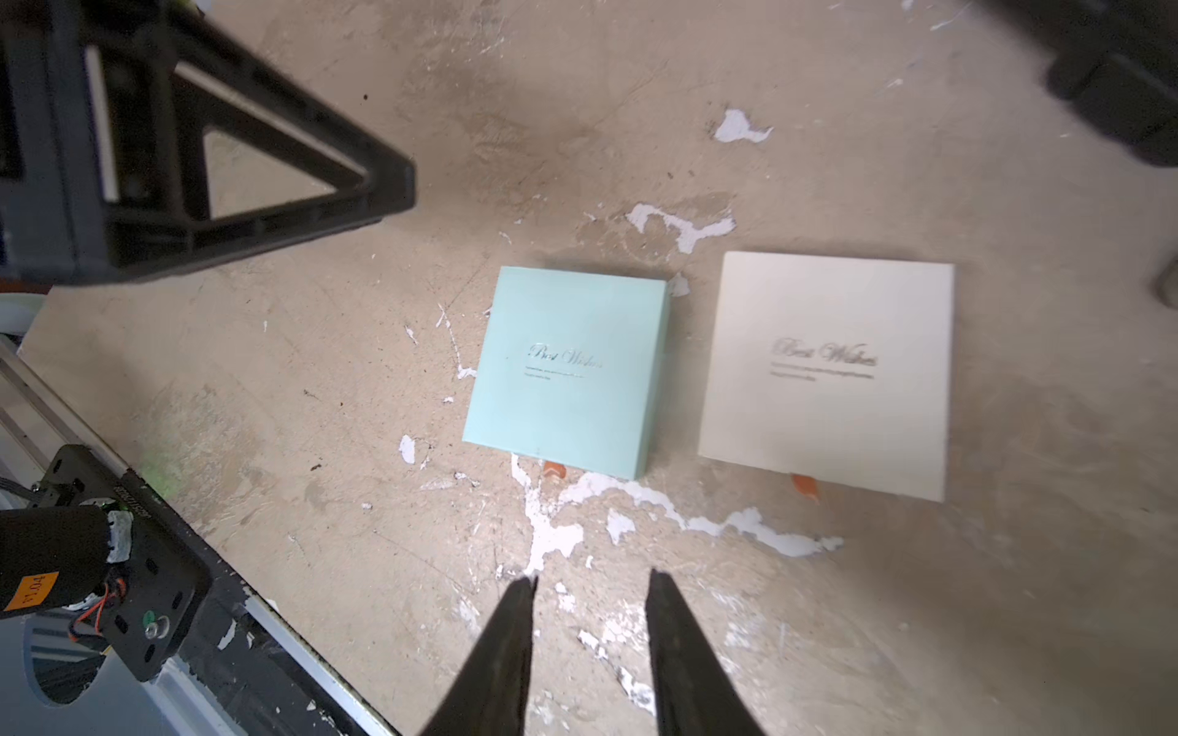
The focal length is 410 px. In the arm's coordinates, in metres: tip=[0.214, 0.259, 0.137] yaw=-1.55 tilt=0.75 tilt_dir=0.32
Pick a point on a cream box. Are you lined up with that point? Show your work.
Cream box: pixel (829, 377)
Spot straight below the gripper: (653, 535)
Gap right in the image ~ 0.080 m
Gap up in the image ~ 0.066 m
Image right, in the arm's axes = (cos(yaw), sin(yaw)) = (cos(-1.55), sin(-1.55)) = (0.021, -1.000)
Image up, in the arm's axes = (-sin(yaw), cos(yaw)) = (1.000, 0.021)
Move = gap right * image right + gap up * image up = 0.080 * (0.021, -1.000) + 0.066 * (1.000, 0.021) = (0.068, -0.079) m
New position = tip + move = (0.214, 0.259) + (0.068, -0.079) = (0.282, 0.180) m
Distance to move = sqrt(0.068**2 + (-0.079)**2) = 0.104 m
Lined up (within 0.02 m)? 0.104 >= 0.02, so no
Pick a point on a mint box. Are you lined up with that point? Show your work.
Mint box: pixel (567, 377)
Spot straight below the gripper: (653, 535)
Gap right in the image ~ -0.037 m
Gap up in the image ~ 0.072 m
Image right, in the arm's axes = (cos(yaw), sin(yaw)) = (cos(-1.55), sin(-1.55)) = (0.021, -1.000)
Image up, in the arm's axes = (-sin(yaw), cos(yaw)) = (1.000, 0.021)
Move = gap right * image right + gap up * image up = -0.037 * (0.021, -1.000) + 0.072 * (1.000, 0.021) = (0.071, 0.039) m
New position = tip + move = (0.214, 0.259) + (0.071, 0.039) = (0.285, 0.298) m
Distance to move = sqrt(0.071**2 + 0.039**2) = 0.081 m
Lined up (within 0.02 m)? 0.081 >= 0.02, so no
